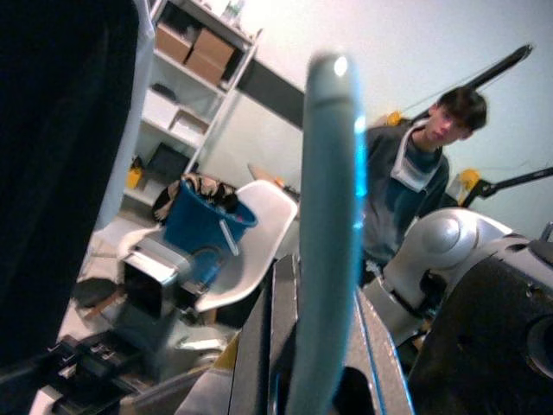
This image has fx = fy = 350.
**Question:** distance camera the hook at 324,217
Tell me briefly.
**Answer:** It's roughly 0.062 m from the lens.

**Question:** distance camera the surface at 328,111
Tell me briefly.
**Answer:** It's roughly 0.060 m from the lens.

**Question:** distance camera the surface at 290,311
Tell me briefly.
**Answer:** It's roughly 0.078 m from the lens.

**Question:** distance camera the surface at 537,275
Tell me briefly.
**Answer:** It's roughly 0.215 m from the lens.

